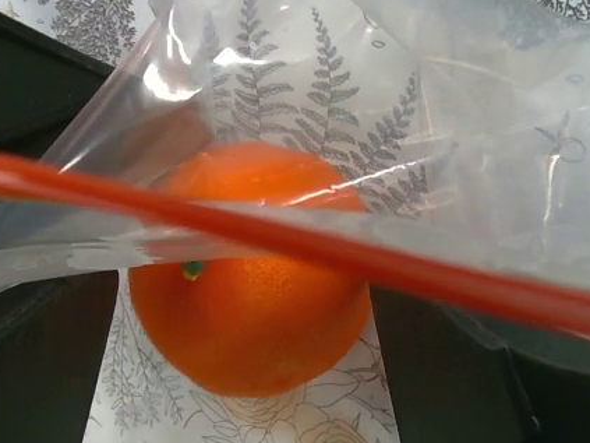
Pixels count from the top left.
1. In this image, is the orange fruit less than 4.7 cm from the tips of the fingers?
yes
